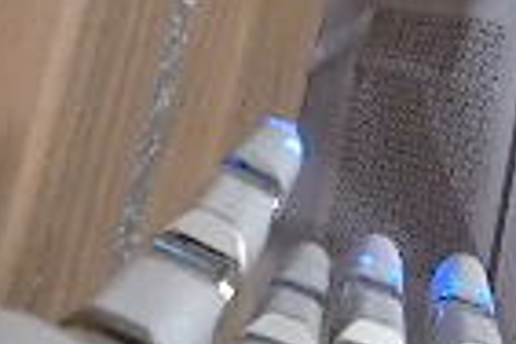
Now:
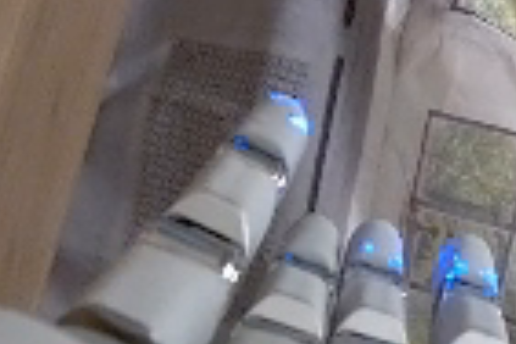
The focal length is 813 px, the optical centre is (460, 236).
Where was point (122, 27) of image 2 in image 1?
out of view
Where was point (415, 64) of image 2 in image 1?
out of view
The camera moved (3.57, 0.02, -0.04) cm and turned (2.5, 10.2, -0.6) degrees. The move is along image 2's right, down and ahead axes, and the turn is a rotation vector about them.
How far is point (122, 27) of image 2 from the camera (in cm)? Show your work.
Same point in image 1: out of view, so can't triangulate
Depth ≈ 54.4 cm
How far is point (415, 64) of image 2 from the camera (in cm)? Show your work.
Same point in image 1: out of view, so can't triangulate
Depth ≈ 52.6 cm
